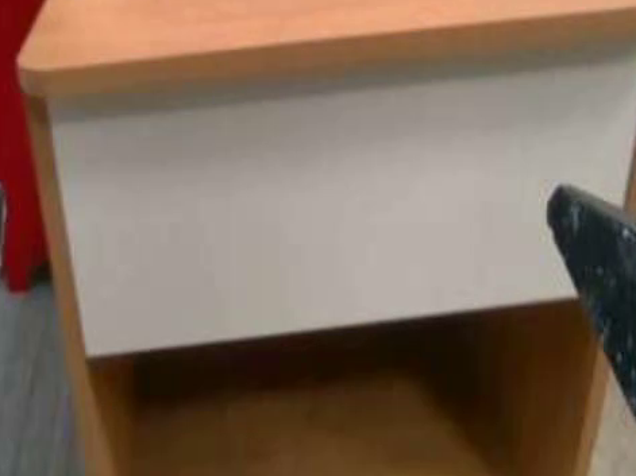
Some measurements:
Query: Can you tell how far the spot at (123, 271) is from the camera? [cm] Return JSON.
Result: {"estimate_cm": 40.7}
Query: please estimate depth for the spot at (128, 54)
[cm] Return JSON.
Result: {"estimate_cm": 35.0}
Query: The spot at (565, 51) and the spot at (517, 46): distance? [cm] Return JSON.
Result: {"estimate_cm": 3.6}
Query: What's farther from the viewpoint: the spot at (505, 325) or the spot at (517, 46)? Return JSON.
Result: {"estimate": "spot at (505, 325)"}
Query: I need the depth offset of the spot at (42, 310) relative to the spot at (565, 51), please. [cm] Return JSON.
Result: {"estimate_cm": 50.2}
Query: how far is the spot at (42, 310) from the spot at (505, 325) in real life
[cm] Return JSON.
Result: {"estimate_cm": 61.9}
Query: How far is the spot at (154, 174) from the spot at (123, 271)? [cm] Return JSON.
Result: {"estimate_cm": 5.7}
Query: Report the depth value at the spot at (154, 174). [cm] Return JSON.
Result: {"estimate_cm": 38.3}
